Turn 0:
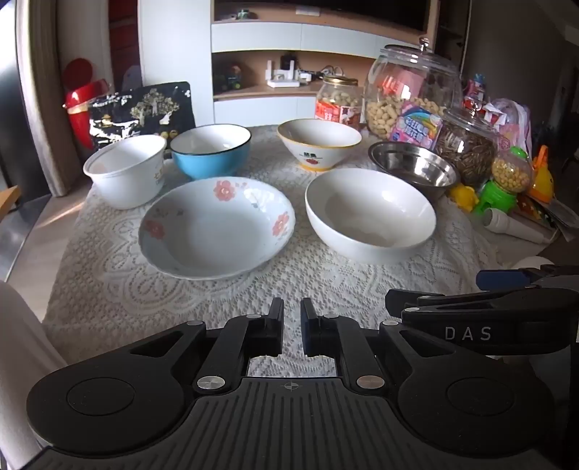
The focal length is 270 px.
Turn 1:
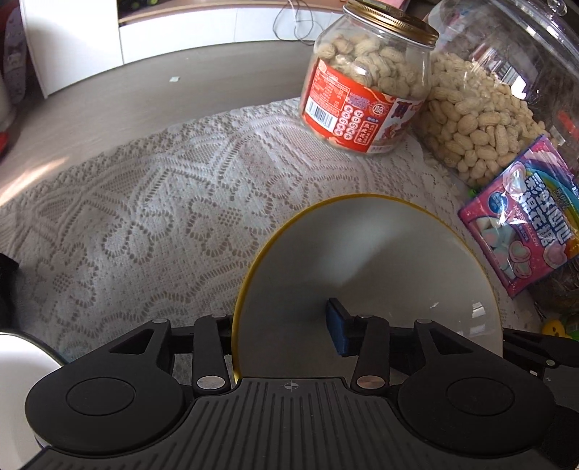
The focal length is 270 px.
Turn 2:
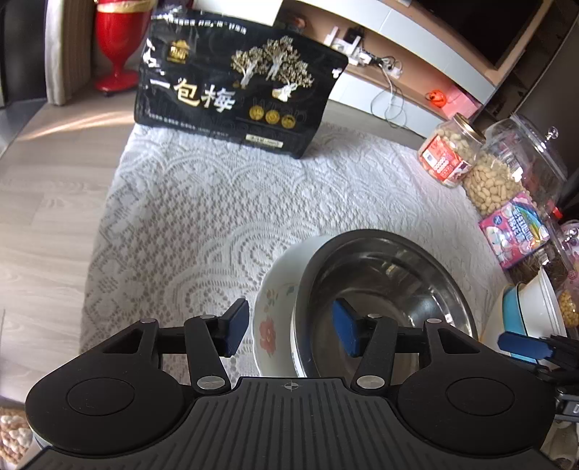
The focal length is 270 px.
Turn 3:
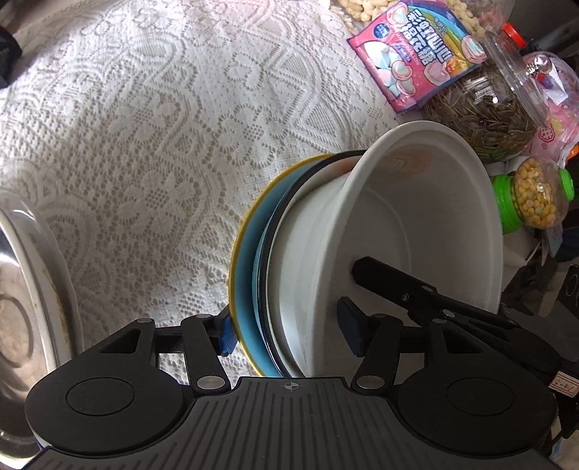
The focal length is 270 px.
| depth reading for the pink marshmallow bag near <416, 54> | 8.9 inches |
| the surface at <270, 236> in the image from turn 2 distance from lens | 11.2 inches |
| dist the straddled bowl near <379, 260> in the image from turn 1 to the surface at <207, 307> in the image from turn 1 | 4.3 inches |
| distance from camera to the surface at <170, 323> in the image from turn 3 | 6.7 inches |
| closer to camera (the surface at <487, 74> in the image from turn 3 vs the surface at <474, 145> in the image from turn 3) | the surface at <487, 74> in the image from turn 3 |
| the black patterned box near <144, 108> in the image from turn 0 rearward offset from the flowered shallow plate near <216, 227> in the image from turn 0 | 3.2 inches |
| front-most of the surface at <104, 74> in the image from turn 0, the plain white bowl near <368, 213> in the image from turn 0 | the plain white bowl near <368, 213> in the image from turn 0 |
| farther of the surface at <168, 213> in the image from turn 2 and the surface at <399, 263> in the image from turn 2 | the surface at <168, 213> in the image from turn 2 |
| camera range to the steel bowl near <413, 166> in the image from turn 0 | 19.0 inches |
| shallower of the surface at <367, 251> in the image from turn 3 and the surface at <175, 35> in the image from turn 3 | the surface at <367, 251> in the image from turn 3 |
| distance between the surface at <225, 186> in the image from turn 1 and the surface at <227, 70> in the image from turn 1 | 42.4 inches |
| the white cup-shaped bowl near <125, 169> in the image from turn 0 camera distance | 12.5 inches |
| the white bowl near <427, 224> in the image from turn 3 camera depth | 5.9 inches |
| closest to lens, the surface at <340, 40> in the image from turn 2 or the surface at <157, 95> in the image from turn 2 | the surface at <157, 95> in the image from turn 2 |
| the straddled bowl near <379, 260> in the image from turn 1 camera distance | 6.0 inches |
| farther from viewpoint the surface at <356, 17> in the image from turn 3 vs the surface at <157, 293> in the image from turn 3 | the surface at <356, 17> in the image from turn 3 |
